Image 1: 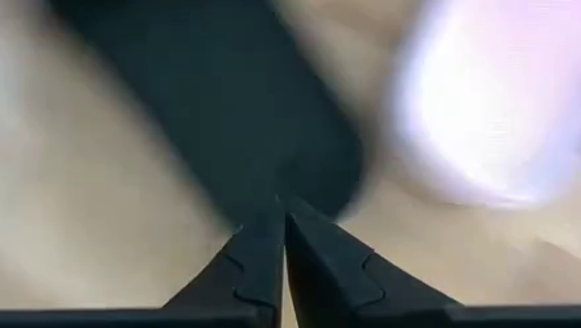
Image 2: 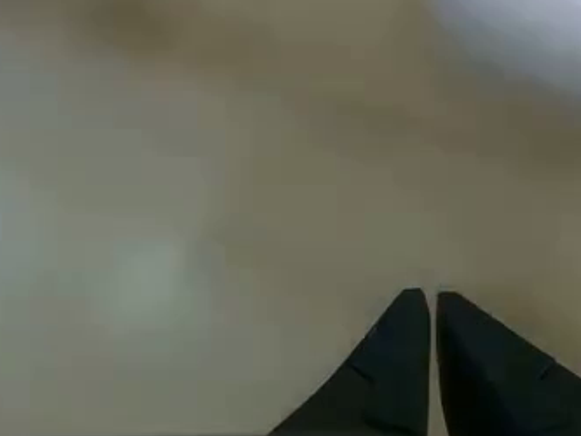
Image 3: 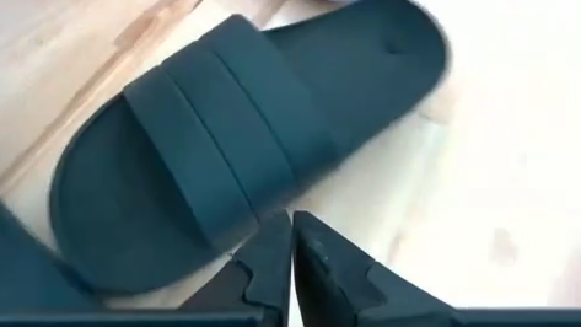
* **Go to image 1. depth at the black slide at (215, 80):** 20 cm.
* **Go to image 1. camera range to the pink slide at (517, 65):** 18 cm.
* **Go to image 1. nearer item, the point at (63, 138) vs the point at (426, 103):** The point at (426, 103).
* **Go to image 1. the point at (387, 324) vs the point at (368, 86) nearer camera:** The point at (387, 324).
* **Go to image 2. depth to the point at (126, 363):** 15 cm.
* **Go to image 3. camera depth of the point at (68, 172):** 17 cm.
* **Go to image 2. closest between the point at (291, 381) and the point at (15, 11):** The point at (291, 381).
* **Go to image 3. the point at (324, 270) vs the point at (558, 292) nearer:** The point at (324, 270).
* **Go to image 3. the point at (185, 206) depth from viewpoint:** 18 cm.
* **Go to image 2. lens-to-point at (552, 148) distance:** 12 cm.
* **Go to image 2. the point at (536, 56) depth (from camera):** 12 cm.
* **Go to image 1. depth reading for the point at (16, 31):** 20 cm.
